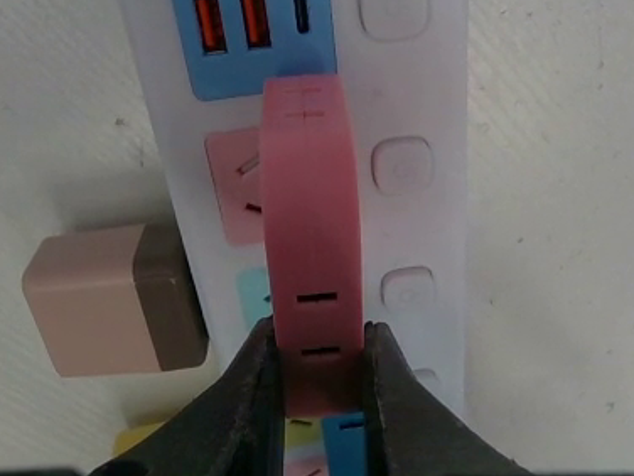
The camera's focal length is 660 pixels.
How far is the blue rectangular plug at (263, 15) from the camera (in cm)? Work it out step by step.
Actual size ≈ 3.1 cm
Edge pixels: (177, 26), (329, 7)
Apparent size = sqrt((329 - 177)^2 + (26 - 7)^2) = 153 px
Depth = focal length * actual size / apparent size = 660 * 3.1 / 153 = 13.4 cm
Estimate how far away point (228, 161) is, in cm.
15.1
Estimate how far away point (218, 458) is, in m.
0.076
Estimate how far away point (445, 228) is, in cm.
16.9
